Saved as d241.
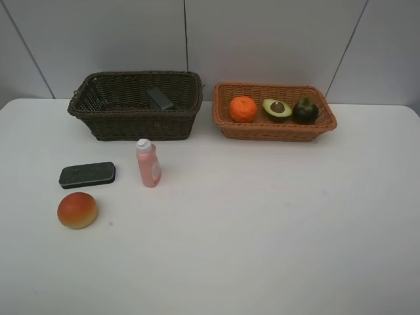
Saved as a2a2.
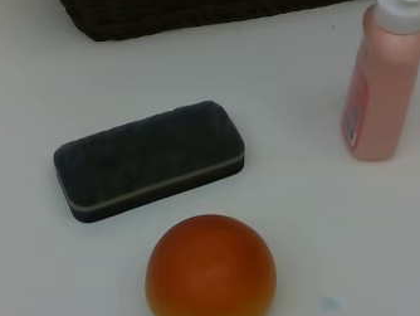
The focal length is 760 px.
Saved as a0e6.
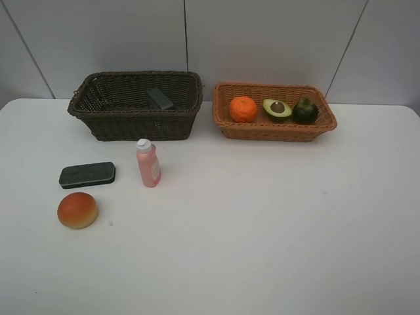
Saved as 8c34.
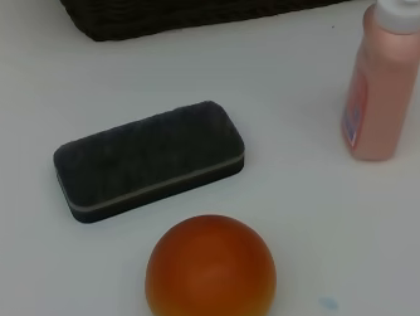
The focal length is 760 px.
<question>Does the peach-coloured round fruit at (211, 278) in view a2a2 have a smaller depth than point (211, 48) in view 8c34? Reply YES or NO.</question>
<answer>YES</answer>
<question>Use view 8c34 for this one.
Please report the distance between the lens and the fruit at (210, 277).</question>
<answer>About 37.4 centimetres</answer>
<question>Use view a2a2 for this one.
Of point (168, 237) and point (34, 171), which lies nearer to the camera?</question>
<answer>Point (168, 237)</answer>
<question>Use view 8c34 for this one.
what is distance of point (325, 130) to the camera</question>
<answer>About 50.3 centimetres</answer>
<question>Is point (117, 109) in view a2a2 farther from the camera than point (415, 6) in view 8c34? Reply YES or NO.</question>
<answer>YES</answer>
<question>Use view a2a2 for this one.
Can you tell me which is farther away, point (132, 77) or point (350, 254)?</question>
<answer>Point (132, 77)</answer>
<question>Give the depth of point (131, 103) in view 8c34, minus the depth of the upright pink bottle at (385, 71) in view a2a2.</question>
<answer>8.9 centimetres</answer>
